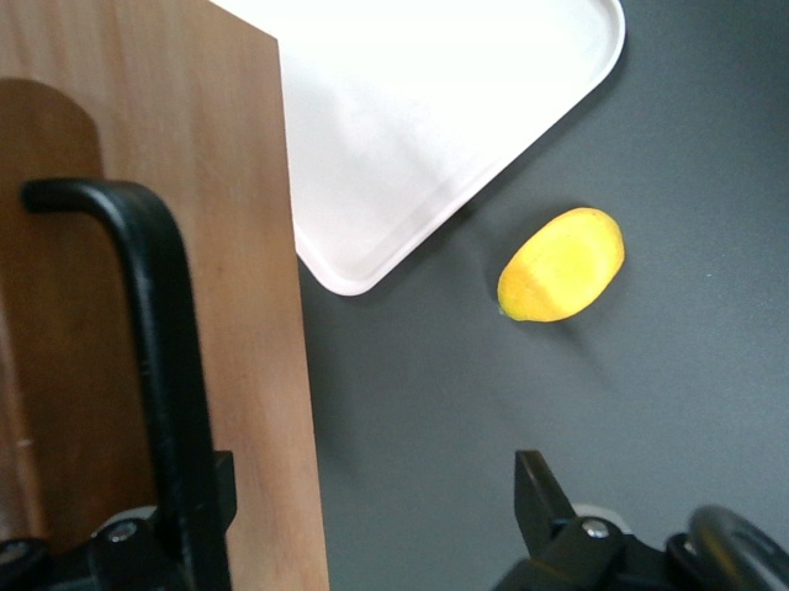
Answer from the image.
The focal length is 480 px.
Q: On the screen, to get to the pale rectangular tray located at (414, 97), which vertical direction does the yellow lemon need to take?
A: Up
Q: In this image, would the pale rectangular tray located at (414, 97) be right or left of the yellow lemon?
A: Left
Q: Based on the image, is the yellow lemon more than 3.4 centimetres across?
A: Yes
